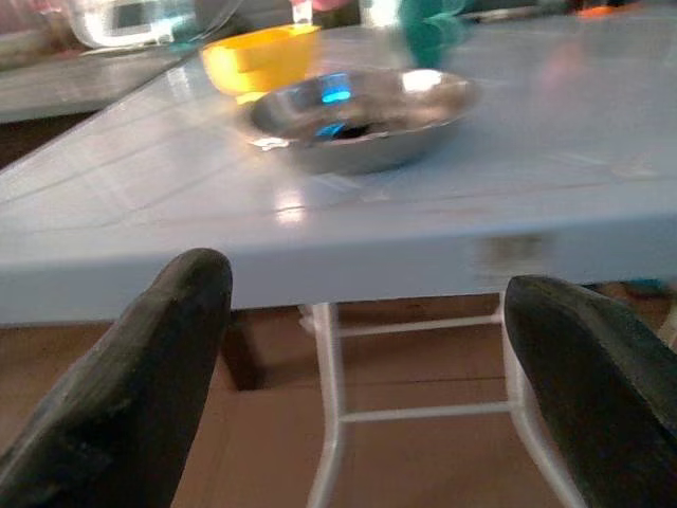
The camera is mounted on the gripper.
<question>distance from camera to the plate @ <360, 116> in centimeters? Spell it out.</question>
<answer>thirty-three centimetres</answer>
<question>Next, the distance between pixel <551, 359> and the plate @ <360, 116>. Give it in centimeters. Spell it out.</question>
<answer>twenty-eight centimetres</answer>
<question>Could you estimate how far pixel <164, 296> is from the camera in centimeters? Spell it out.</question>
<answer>seven centimetres</answer>
